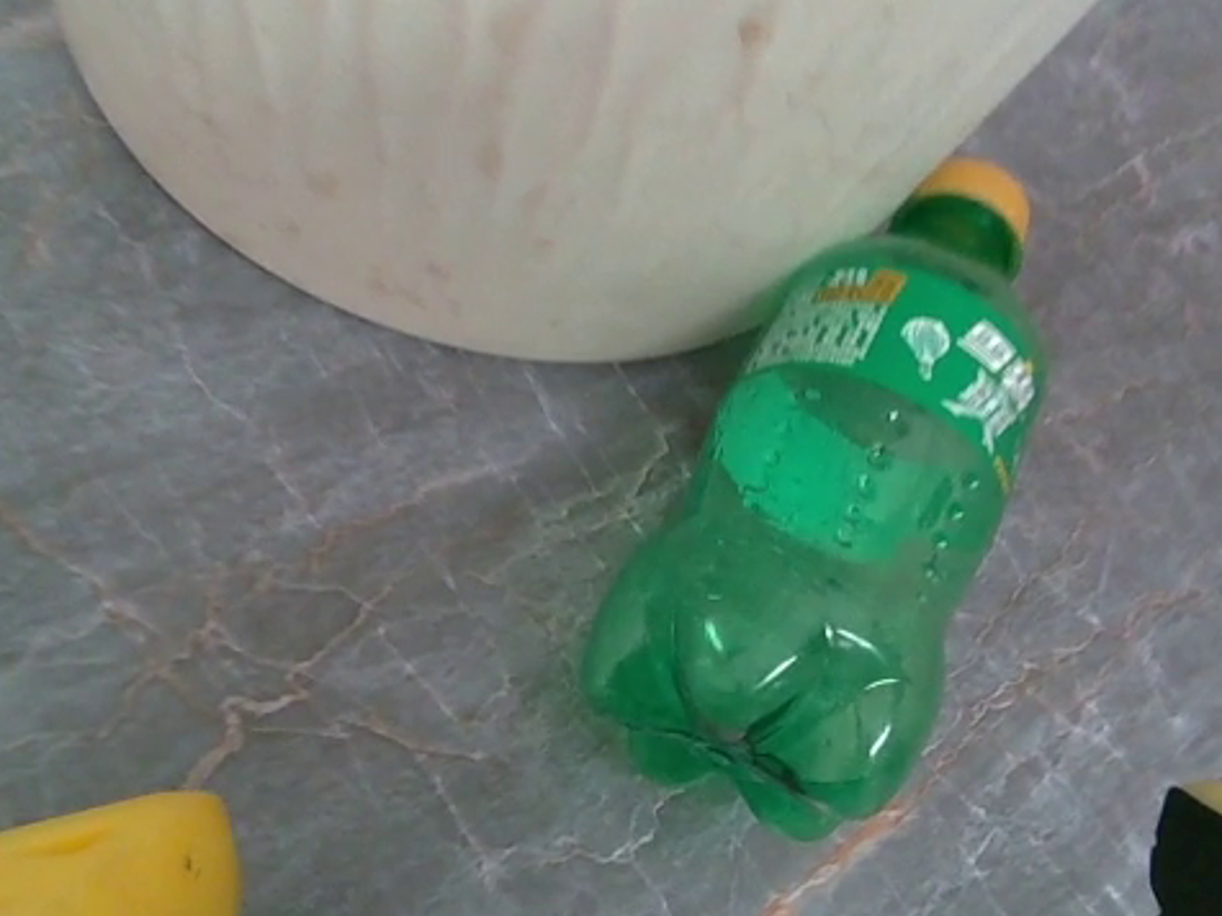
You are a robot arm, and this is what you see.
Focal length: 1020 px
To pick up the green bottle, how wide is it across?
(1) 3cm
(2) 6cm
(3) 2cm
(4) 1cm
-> 2
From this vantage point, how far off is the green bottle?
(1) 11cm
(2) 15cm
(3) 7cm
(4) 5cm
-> 2
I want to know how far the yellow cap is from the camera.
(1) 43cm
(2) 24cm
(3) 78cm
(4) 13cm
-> 2
